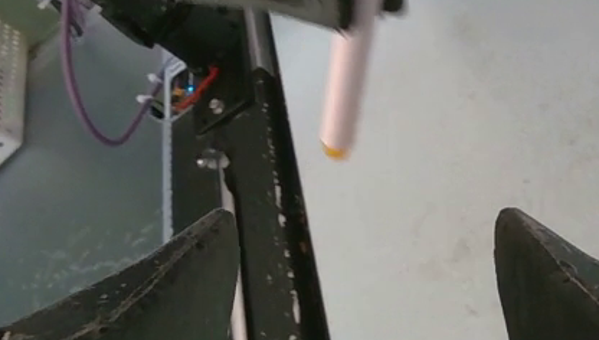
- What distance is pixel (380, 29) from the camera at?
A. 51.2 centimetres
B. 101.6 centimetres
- A. 51.2 centimetres
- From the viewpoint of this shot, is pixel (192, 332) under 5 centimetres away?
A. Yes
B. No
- B. No
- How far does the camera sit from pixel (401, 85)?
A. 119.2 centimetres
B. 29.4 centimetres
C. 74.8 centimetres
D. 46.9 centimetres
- D. 46.9 centimetres
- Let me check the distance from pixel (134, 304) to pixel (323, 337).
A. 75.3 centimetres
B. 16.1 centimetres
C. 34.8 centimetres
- C. 34.8 centimetres
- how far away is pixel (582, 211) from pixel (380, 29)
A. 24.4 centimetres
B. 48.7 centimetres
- A. 24.4 centimetres
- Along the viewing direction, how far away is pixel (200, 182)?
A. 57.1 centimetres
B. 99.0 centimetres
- A. 57.1 centimetres
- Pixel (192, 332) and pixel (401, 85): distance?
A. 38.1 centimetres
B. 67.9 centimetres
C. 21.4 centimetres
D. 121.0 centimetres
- A. 38.1 centimetres
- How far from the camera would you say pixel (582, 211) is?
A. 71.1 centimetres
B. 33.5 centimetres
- B. 33.5 centimetres
